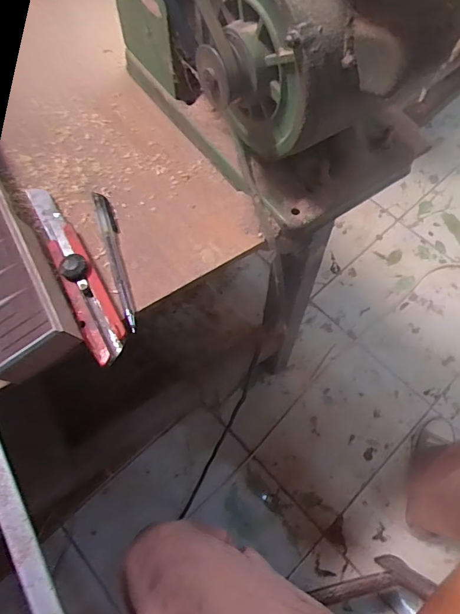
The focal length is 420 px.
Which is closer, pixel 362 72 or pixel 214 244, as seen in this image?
pixel 362 72

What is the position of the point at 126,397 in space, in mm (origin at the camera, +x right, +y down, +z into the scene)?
(-276, 242, 1116)

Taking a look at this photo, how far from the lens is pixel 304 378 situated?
1.046m

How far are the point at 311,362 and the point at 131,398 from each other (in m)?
0.490

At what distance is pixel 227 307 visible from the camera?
44.89 inches

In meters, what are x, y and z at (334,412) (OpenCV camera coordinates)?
(0.255, 0.257, 1.023)

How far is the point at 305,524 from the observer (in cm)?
90.0

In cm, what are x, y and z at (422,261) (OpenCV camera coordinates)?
(55.8, -13.2, 121.1)

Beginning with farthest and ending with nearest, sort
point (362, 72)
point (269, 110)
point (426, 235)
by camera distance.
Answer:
point (426, 235), point (269, 110), point (362, 72)

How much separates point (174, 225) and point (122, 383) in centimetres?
76.8

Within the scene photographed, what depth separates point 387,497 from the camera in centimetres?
93.4

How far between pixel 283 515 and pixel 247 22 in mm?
897

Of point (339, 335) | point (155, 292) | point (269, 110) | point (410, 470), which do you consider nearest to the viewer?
point (269, 110)

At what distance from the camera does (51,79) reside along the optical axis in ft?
1.516

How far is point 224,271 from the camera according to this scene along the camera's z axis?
3.680 ft

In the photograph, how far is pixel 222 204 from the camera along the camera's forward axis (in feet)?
1.271

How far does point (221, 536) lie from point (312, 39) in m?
0.517

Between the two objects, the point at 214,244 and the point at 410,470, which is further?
the point at 410,470

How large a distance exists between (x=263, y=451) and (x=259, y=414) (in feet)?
0.336

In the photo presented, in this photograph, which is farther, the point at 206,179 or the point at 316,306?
the point at 316,306

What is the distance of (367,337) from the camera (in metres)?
1.104

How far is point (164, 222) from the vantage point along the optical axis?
1.232 ft
